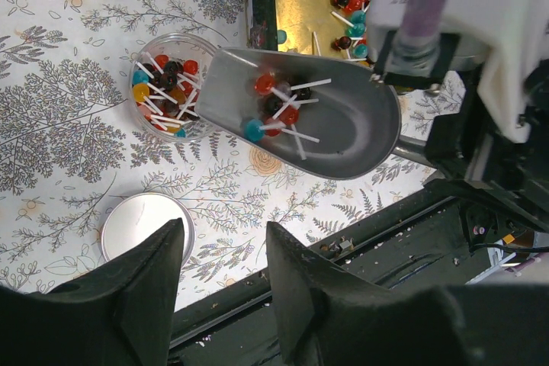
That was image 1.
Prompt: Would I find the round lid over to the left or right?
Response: left

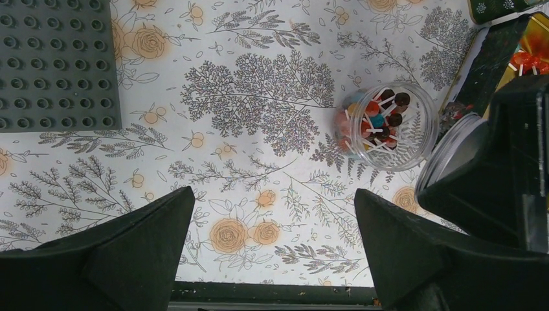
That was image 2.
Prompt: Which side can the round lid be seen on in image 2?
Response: right

